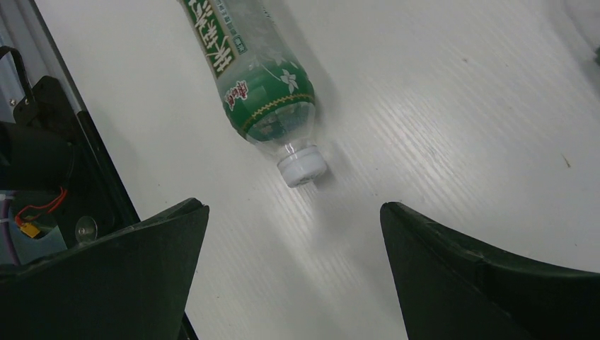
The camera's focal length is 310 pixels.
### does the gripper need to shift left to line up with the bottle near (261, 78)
Yes.

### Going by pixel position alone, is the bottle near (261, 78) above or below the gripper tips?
Above.

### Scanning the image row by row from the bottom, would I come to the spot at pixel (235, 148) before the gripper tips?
No.

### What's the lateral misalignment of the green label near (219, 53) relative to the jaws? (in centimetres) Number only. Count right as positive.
-5.1

